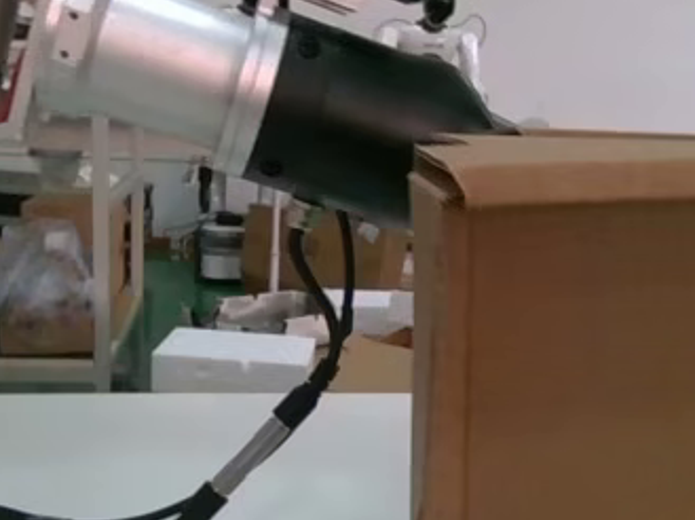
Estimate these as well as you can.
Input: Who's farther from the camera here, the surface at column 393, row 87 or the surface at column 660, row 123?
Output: The surface at column 660, row 123.
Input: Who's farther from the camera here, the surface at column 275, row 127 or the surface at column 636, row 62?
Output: The surface at column 636, row 62.
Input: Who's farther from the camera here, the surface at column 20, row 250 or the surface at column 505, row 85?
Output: The surface at column 505, row 85.
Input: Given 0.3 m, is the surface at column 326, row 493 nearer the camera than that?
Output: No.
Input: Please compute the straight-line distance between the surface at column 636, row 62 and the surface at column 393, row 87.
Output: 4.22 m.
